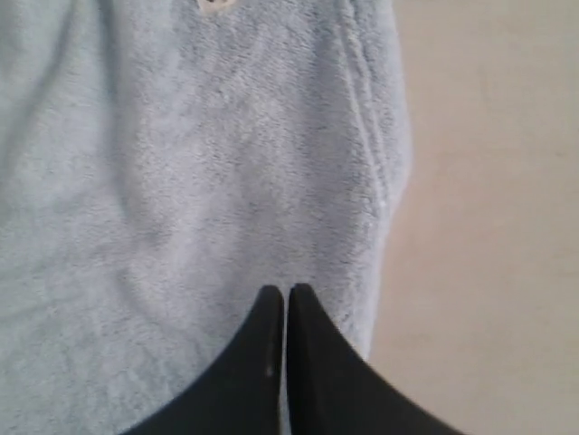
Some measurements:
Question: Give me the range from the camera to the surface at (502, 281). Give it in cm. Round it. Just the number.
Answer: 20

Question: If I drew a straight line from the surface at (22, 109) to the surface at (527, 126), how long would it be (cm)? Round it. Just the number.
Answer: 25

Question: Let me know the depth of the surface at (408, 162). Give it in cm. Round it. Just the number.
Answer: 20

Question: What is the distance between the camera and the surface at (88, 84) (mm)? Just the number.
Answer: 228

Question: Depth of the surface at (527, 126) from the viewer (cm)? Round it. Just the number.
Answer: 19

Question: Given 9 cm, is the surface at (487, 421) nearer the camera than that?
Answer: no

